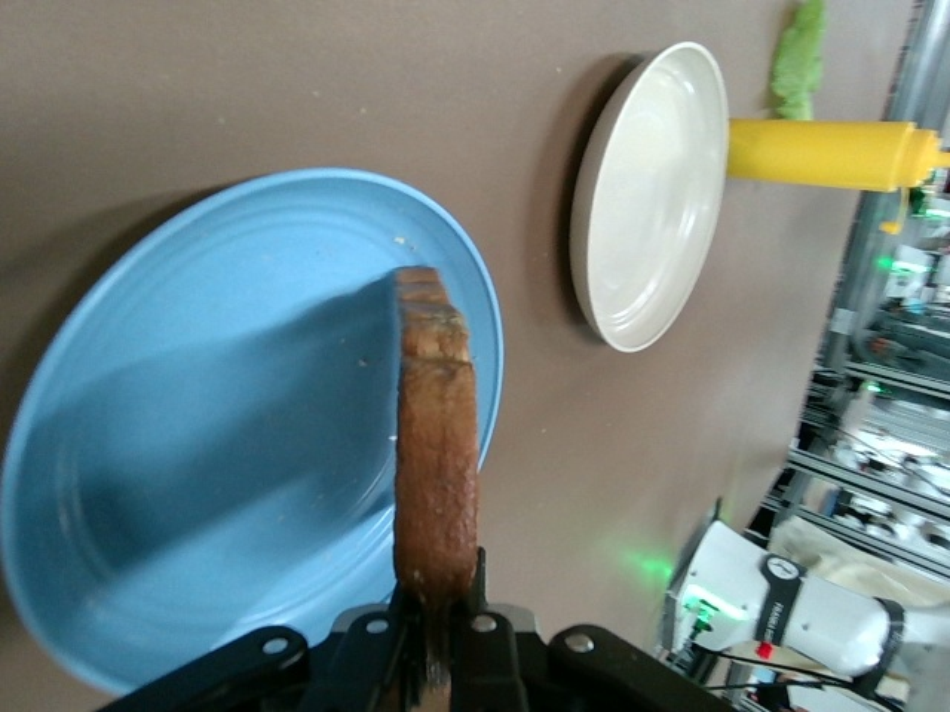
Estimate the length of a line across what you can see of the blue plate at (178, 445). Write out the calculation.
Actual span ≈ 18.8 cm
Edges: (73, 674), (416, 192)
Apparent span = √((416 − 73)² + (674 − 192)²) = 592 px
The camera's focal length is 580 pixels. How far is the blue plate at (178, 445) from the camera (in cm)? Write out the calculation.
Depth = focal length × actual span ÷ apparent span = 580 × 18.8 ÷ 592 = 18.4 cm
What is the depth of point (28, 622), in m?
0.15
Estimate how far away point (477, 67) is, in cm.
25.4
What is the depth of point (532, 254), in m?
0.33
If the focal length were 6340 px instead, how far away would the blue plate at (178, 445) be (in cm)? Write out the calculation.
Depth = focal length × actual span ÷ apparent span = 6340 × 18.8 ÷ 592 = 201.3 cm
